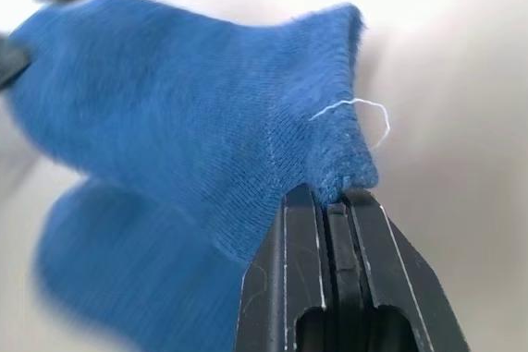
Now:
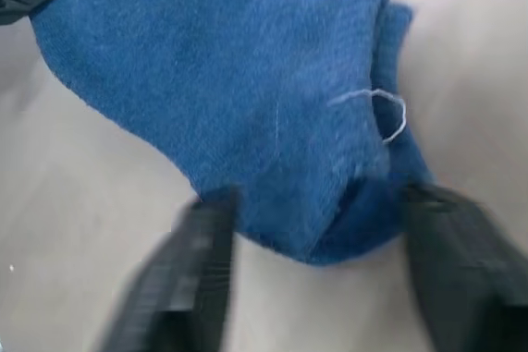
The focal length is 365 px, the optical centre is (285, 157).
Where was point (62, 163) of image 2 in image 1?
[7, 342]
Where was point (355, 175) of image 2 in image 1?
moved
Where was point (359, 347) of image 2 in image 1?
out of view
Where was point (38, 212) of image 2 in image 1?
out of view
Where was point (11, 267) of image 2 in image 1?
out of view
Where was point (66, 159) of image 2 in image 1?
[11, 337]
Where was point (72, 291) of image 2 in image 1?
out of view
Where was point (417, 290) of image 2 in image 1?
on the gripper
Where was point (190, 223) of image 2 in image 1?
on the gripper
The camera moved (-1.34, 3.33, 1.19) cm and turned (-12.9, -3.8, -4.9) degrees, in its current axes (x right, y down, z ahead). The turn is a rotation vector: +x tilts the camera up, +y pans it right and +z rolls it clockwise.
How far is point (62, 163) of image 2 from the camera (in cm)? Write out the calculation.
In image 1: (7, 342)
Lens distortion: small
Corrected for the turn = (7, 342) rotated by (12.9, 3.8, 4.9) degrees = (52, 222)
Shift in y = 222 − 163 = 59 px
Pixels from centre = 222 − 157 = 65 px
Depth = (focal length × move down − pixels from centre × move ahead) / shift = (365 × 3.33 − 65 × 1.19) / 59 = (1215.45 − 77.35) / 59 = 1138.1 / 59 = 19.3 cm
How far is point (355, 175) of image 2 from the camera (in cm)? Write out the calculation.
In image 1: it moved, so can't triangulate
Depth by eye ≈ 8.7 cm
